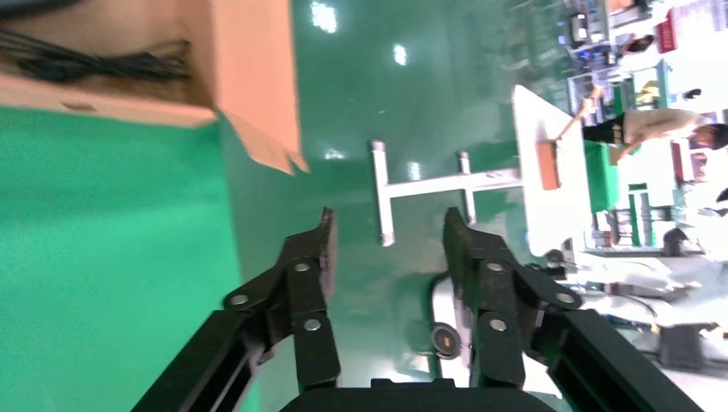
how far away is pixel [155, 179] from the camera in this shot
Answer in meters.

0.323 m from the camera.

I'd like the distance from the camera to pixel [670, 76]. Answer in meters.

4.407 m.

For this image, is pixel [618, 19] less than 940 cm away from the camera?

Yes.

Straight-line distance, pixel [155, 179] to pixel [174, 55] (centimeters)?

I'd say 11.9 cm.

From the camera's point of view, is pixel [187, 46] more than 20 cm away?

Yes.

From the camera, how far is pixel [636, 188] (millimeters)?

4204 mm or so.

